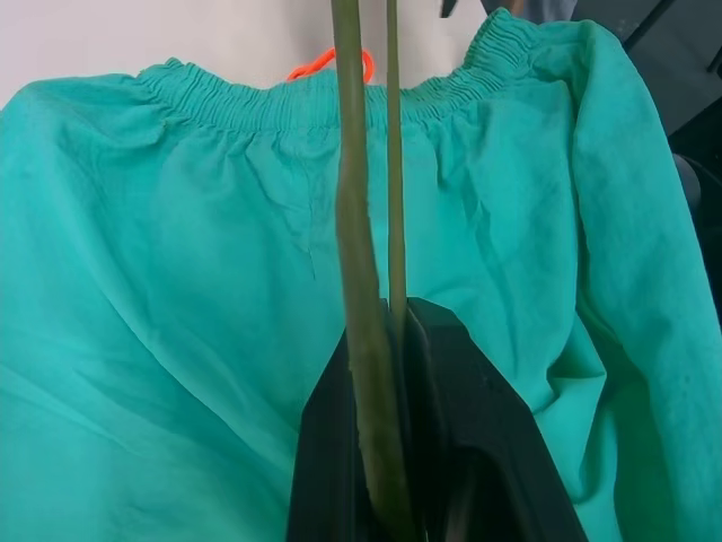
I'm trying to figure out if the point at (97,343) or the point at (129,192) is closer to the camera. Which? the point at (97,343)
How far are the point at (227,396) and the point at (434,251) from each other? roughly 9.5 centimetres
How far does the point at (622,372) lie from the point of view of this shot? roughly 14.8 centimetres
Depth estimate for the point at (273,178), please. roughly 19.1 centimetres
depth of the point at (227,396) roughly 15.2 centimetres
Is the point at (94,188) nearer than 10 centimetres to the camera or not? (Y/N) N
